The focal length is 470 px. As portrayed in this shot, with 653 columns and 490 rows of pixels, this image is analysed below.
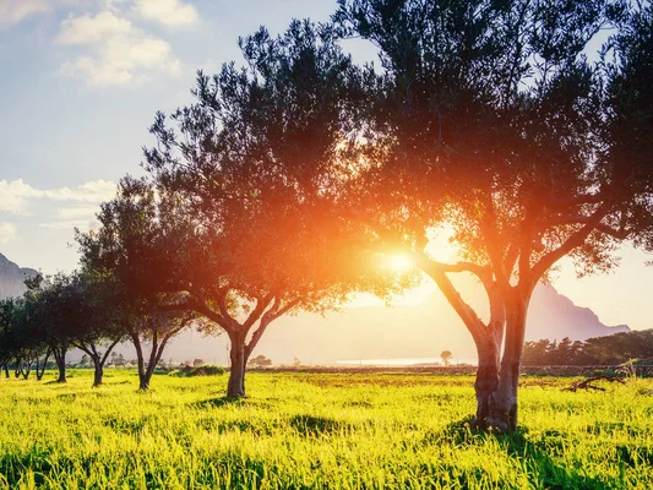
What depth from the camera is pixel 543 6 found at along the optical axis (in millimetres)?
11524

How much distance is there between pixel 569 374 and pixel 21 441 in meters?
51.8

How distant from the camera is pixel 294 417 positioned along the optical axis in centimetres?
1668

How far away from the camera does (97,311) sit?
3172 centimetres

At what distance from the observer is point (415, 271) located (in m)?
22.3

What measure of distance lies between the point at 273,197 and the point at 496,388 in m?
8.87

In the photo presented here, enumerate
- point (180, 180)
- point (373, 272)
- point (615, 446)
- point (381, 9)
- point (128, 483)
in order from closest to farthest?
point (128, 483) → point (615, 446) → point (381, 9) → point (180, 180) → point (373, 272)

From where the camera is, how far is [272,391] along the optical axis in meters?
33.3

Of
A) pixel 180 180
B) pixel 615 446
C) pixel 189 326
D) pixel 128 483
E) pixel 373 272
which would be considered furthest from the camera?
pixel 189 326

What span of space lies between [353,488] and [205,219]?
1426cm

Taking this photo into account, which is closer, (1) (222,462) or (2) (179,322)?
(1) (222,462)

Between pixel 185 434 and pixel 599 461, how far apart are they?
9558mm

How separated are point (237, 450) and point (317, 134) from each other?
8.32 meters

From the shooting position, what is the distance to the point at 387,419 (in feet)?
50.2

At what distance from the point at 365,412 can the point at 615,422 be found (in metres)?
8.19

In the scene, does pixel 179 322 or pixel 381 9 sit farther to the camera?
pixel 179 322

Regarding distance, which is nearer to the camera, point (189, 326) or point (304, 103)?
point (304, 103)

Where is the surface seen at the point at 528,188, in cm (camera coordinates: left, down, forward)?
(-500, -141, 1166)

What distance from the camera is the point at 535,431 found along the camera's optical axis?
12.8 meters

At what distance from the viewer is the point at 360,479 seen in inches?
304

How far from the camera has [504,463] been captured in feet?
27.0

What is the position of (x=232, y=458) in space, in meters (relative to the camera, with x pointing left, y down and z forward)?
(1.82, 4.11, 9.00)

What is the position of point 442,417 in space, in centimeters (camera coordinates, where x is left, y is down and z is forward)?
(-424, 627, 1713)
